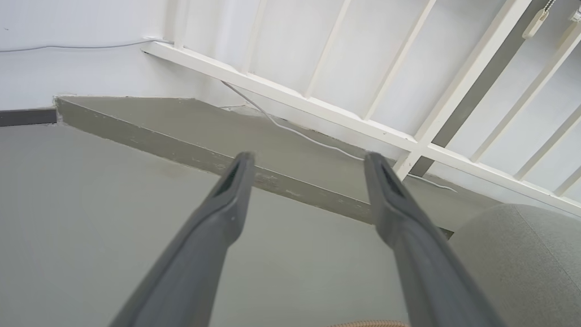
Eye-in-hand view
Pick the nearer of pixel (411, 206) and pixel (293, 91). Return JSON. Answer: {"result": "pixel (411, 206)"}
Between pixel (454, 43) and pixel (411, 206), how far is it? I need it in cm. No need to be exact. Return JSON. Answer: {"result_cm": 106}
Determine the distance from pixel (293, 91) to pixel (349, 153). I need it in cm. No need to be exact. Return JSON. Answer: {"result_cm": 35}
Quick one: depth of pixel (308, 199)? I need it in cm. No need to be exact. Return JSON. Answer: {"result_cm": 81}
